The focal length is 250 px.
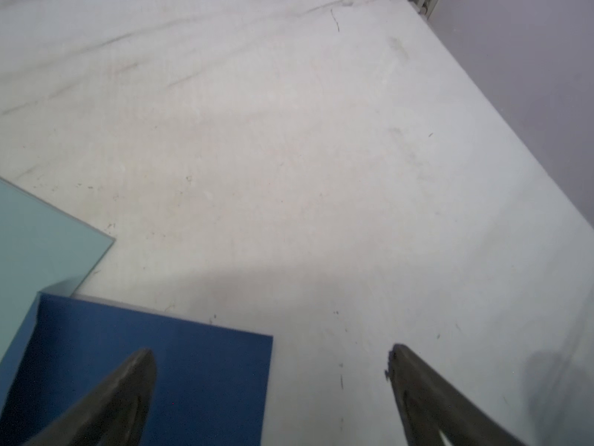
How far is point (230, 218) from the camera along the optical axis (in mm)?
143

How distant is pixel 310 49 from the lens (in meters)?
0.23

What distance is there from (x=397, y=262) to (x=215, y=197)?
0.370ft

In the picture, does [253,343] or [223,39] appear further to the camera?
[223,39]

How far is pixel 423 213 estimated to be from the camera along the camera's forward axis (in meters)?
0.17

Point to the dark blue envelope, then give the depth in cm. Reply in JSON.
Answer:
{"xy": [205, 367], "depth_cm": 10.9}

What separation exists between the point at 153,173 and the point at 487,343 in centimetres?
20.6

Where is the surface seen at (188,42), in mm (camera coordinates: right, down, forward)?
(-95, -145, 204)

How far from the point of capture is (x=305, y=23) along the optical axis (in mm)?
251

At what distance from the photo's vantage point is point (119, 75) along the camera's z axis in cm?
17.2

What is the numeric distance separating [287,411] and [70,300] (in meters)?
0.11

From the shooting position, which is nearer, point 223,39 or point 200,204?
point 200,204

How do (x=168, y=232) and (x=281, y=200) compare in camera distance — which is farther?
(x=281, y=200)

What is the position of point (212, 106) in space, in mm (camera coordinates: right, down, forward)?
(-63, -80, 177)

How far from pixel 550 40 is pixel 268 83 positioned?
0.25 metres

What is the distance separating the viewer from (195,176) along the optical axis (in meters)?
0.15

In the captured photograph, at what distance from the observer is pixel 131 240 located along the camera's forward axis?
0.12m

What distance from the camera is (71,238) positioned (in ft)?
0.38
